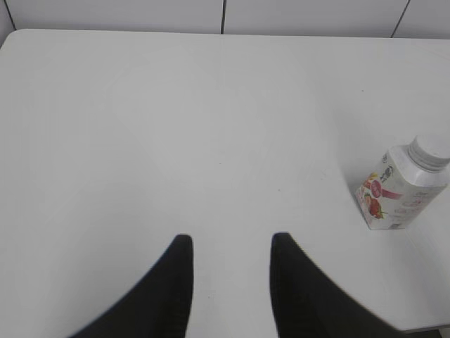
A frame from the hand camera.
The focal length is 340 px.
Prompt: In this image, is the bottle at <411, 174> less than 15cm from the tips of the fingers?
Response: no

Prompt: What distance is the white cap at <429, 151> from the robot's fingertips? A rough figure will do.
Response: 30cm

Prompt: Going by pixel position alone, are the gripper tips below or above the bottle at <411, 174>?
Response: below

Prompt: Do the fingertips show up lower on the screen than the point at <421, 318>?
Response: no

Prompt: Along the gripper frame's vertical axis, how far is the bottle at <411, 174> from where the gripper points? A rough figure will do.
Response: 7cm down

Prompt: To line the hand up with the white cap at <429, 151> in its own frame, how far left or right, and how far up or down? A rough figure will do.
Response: 20cm right / 4cm down

